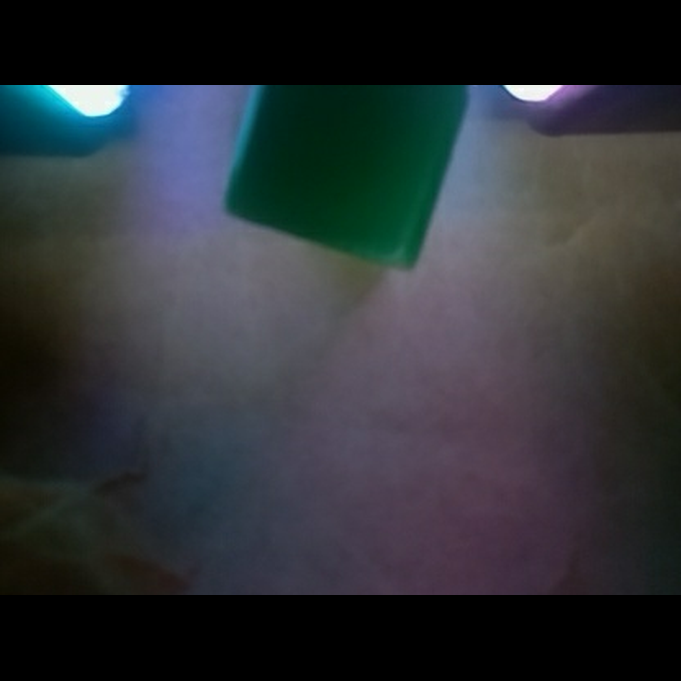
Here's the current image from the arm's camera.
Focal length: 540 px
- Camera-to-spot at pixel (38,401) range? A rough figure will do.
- Approximately 3 inches.
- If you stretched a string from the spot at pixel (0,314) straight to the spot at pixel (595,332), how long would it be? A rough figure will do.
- Approximately 3 inches.
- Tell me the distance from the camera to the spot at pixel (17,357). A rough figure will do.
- Approximately 3 inches.
